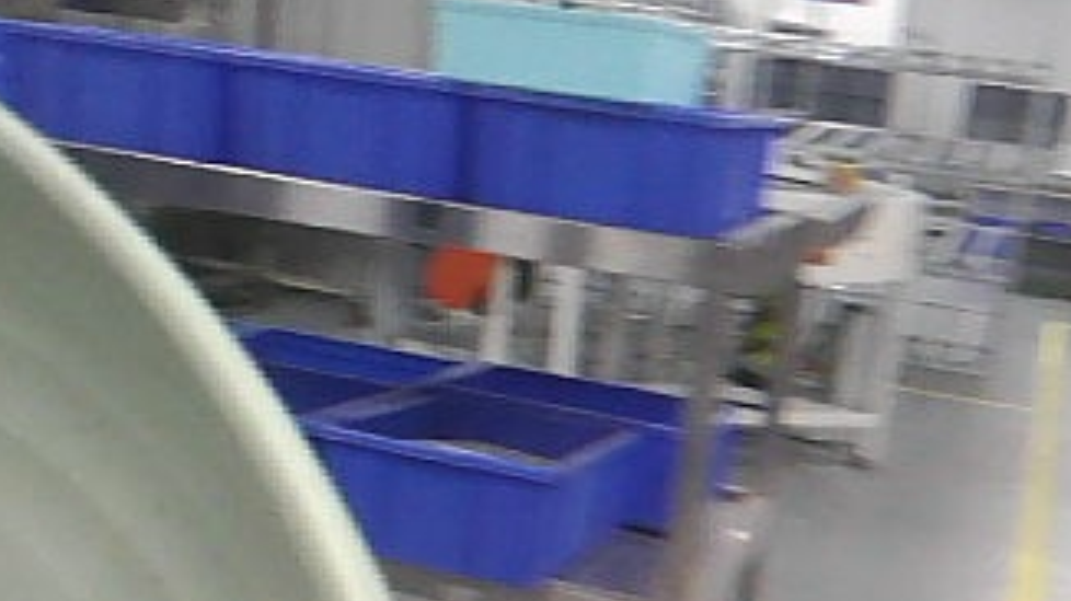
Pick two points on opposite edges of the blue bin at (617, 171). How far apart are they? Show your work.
Real size ≈ 11.3 cm
Edge pixels: (612, 225), (624, 107)
Size in pixels = √((624 − 612)² + (225 − 107)²) = 119 px
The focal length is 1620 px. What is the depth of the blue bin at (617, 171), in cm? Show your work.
Depth = focal length × real size / size in pixels = 1620 × 11.3 / 119 = 153.8 cm
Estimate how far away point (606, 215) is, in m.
1.623
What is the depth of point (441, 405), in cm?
196.4
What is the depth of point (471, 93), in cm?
161.9
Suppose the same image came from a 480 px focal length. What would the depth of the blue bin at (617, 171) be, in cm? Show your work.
Depth = focal length × real size / size in pixels = 480 × 11.3 / 119 = 45.6 cm
